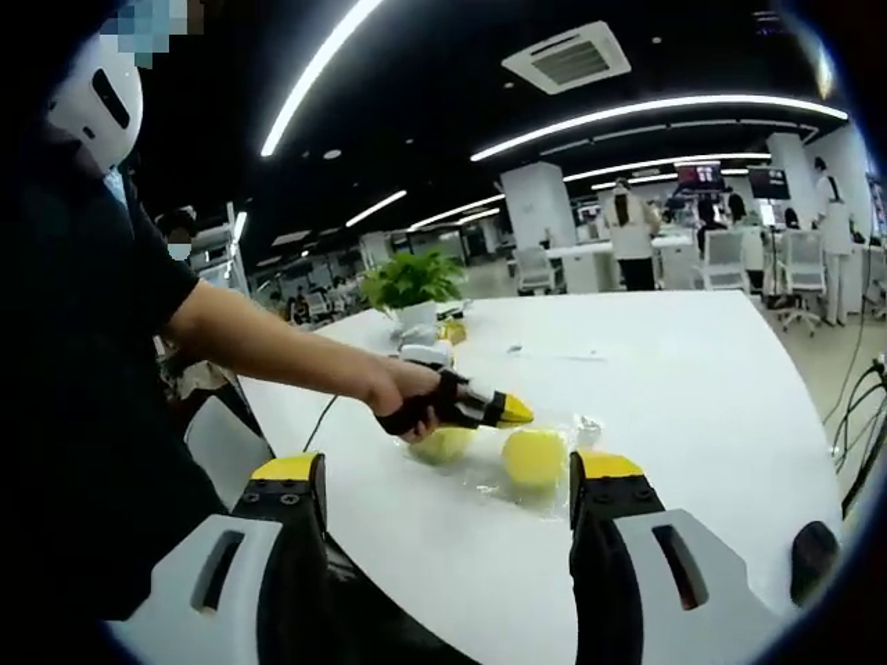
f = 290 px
Looking at the image, the green plant is positioned relative to the rounded yellow silicone block seen at (534, 453) in this vertical direction: up.
Pushing the rounded yellow silicone block seen at (534, 453) to the green plant moves it, in depth from the camera, farther
